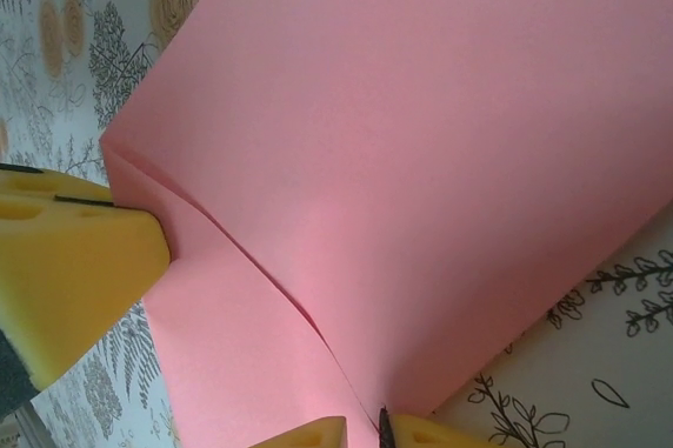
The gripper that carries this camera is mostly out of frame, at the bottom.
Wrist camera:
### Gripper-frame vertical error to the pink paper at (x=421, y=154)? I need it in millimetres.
Up 54 millimetres

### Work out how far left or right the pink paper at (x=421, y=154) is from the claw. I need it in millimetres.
Right 10 millimetres

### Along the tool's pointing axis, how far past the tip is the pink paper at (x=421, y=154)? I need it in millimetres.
12 millimetres

